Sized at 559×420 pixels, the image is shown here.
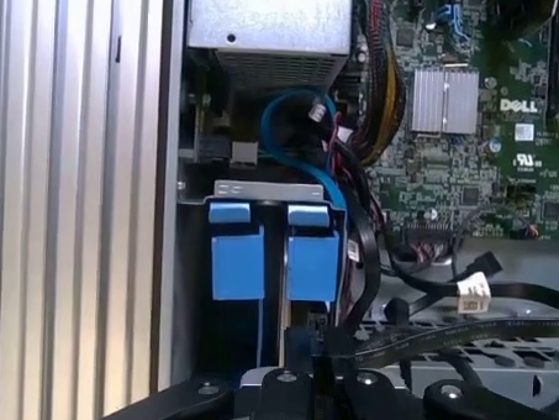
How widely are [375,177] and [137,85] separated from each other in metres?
0.180

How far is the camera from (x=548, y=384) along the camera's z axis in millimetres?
263

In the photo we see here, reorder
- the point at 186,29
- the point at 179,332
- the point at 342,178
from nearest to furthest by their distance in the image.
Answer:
the point at 186,29 → the point at 179,332 → the point at 342,178

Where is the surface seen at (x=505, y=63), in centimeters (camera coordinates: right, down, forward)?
(15.4, -10.0, 33.0)

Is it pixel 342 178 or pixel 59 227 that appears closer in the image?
pixel 342 178

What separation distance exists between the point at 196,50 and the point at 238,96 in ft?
0.251

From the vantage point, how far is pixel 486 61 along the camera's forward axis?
329mm

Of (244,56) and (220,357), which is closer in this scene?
(244,56)

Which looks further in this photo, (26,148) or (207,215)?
(26,148)

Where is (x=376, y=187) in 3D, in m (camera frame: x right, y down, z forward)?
(0.067, -0.016, 0.334)

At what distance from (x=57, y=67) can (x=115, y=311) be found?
0.179 m

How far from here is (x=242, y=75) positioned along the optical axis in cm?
22.7

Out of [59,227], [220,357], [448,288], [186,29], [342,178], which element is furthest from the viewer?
[59,227]

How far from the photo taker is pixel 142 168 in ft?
1.140

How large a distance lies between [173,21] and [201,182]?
73mm

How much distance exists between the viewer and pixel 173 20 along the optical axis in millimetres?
179

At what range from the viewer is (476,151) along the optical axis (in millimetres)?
334

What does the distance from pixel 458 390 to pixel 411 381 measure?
0.540 ft

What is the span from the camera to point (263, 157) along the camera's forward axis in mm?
256

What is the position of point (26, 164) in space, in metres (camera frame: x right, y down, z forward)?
(-0.180, -0.032, 0.343)

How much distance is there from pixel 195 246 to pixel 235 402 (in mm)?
109

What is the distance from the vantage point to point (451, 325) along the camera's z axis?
0.193 meters

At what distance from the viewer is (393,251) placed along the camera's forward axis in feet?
1.106
